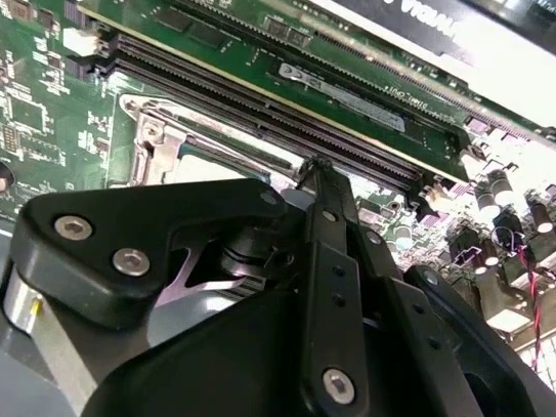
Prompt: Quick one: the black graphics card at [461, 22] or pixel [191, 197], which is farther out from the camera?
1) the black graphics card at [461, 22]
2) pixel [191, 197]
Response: 2) pixel [191, 197]

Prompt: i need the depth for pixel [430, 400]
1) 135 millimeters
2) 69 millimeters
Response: 2) 69 millimeters

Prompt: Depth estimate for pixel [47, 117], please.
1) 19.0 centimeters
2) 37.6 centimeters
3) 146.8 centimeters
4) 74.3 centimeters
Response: 1) 19.0 centimeters

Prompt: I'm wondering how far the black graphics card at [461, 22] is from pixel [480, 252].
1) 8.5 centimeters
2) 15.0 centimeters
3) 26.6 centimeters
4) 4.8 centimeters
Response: 2) 15.0 centimeters

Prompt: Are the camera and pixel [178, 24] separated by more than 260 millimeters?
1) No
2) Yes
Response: 1) No

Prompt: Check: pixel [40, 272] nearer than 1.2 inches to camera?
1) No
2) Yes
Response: 1) No

